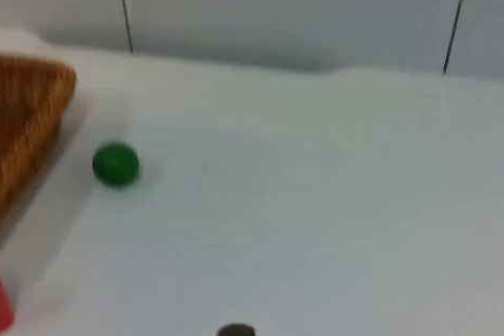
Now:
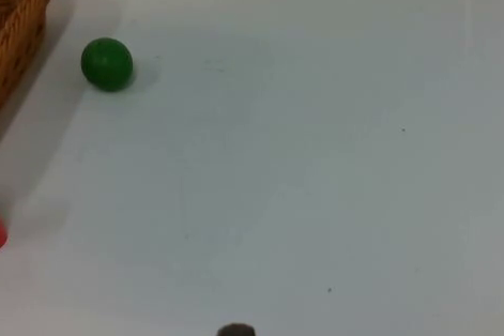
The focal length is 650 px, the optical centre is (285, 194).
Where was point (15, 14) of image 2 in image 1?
[35, 118]
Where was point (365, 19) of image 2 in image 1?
[350, 128]
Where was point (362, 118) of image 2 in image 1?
[346, 216]
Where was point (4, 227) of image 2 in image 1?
[12, 310]
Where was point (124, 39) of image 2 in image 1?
[132, 141]
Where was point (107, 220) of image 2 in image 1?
[108, 307]
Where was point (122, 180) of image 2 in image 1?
[124, 269]
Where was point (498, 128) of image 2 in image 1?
[469, 228]
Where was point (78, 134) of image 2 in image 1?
[85, 226]
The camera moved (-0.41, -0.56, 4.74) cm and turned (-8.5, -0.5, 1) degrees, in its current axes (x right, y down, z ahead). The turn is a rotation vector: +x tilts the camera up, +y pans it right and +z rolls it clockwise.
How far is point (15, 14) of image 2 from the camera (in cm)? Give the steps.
Match in image 1: (35, 118)
Lens distortion: small
Without the rotation = (35, 118) rotated by (8.5, 0.5, -1) degrees = (32, 23)
Shift in x = 32 - 15 = 17 px
Pixels from centre = 32 - 285 = -253 px
Depth = (focal length · move right - pixels from centre · move ahead) / shift = (650 · (-0.41) - (-253) · 4.74) / 17 = (-266.5 - (-1199.22)) / 17 = 932.72 / 17 = 54.9 cm
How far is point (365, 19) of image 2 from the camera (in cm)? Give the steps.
Match in image 1: (350, 128)
Lens distortion: small
Without the rotation = (350, 128) rotated by (8.5, 0.5, -1) degrees = (356, 27)
Shift in x = 356 - 365 = -9 px, too small to triangulate
Estimated depth ≈ 64.7 cm
